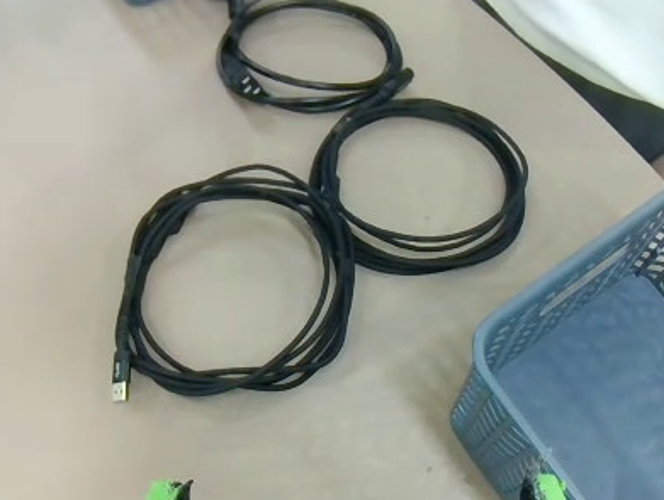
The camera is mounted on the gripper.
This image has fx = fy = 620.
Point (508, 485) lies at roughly 329 mm from the camera.
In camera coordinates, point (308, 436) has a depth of 382 mm.
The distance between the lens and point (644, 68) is 491 mm.
